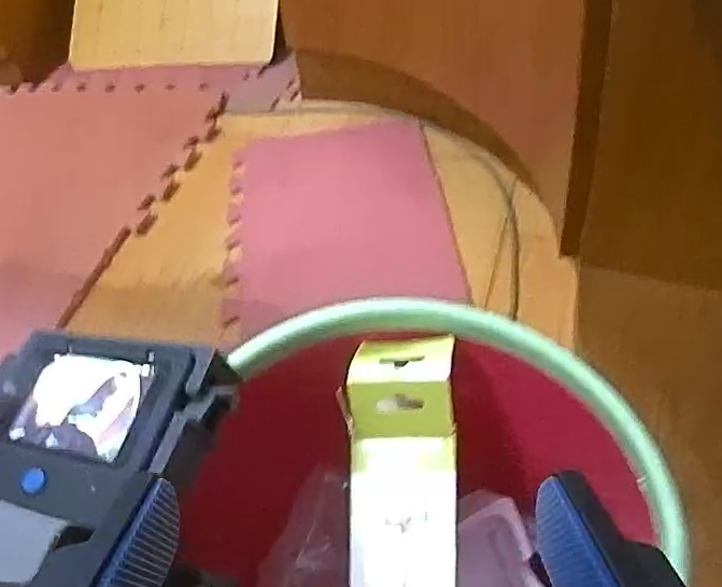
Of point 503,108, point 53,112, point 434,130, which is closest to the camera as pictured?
point 503,108

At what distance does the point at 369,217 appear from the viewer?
0.771m

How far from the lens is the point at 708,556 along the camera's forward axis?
354 mm

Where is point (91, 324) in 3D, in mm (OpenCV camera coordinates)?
(-307, 35, 714)

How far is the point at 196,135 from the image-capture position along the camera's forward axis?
3.025 ft

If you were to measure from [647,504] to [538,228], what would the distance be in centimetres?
51.0

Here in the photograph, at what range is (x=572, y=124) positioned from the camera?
1.496 ft

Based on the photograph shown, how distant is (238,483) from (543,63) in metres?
0.401

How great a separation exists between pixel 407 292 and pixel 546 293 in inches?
5.72

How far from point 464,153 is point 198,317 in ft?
1.308

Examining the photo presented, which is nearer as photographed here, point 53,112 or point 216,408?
point 216,408

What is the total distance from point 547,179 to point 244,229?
37.7 cm

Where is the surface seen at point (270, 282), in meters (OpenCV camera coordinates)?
(-0.099, -0.012, 0.721)

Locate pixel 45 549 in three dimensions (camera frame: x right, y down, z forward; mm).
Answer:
(-95, 76, 173)

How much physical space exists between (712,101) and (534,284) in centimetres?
32.7

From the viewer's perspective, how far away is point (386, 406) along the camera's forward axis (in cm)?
32.2

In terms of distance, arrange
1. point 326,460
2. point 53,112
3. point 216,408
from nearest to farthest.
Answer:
point 216,408 → point 326,460 → point 53,112

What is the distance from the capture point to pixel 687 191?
0.442 meters

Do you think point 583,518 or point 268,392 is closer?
point 583,518

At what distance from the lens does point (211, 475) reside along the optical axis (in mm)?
334

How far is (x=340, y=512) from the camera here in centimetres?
38.7

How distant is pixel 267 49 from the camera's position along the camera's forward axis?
3.400ft

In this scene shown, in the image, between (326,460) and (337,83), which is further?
(337,83)
